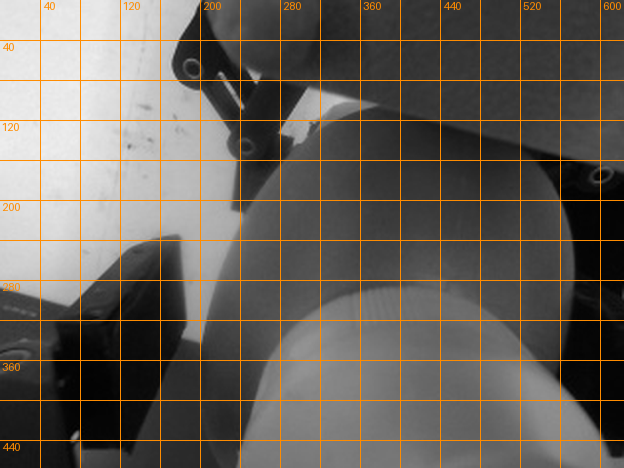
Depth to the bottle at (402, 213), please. 2.8 inches
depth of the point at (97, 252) 13.2 inches
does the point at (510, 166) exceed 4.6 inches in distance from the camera no
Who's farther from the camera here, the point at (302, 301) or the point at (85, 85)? the point at (85, 85)
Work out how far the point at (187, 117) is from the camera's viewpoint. 12.3 inches
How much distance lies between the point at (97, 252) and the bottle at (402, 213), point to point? 12.9 inches
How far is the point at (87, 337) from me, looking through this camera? 2.8 inches
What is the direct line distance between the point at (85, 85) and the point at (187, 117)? 3.1 inches
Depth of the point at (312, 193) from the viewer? 2.9 inches
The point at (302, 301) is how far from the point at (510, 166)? 1.7 inches
